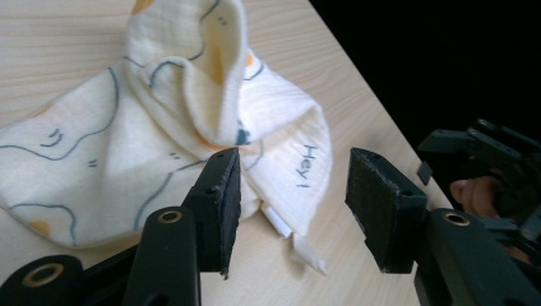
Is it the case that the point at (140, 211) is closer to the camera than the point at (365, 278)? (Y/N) Y
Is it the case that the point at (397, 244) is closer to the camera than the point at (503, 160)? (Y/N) Y
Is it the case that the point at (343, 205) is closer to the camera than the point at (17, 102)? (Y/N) N
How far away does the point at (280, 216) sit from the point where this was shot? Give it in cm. ~17.2 centimeters
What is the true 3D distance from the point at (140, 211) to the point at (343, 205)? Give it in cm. ~17.5 centimeters
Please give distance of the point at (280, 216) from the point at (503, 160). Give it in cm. ~22.2 centimeters
